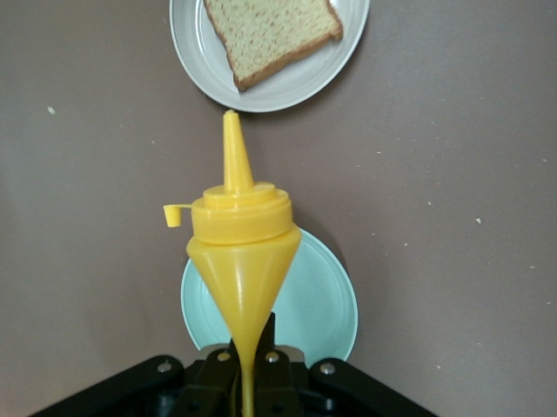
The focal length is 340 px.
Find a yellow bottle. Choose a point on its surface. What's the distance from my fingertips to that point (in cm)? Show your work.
Where the fingertips would meet: at (258, 332), depth ≈ 16.4 cm
Yellow bottle: at (242, 261), depth ≈ 11.5 cm
Ahead = object depth − fingertip depth = 11.5 − 16.4 = -4.9 cm
Right of the fingertips ≈ -0.2 cm
Down from the fingertips ≈ -4.2 cm
Distance = √(ahead² + right² + down²) = √((-4.9)² + (-0.2)² + (-4.2)²) = 6.5 cm
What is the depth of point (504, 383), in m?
0.327
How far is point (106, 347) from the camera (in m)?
0.462
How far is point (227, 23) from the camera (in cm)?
33.1
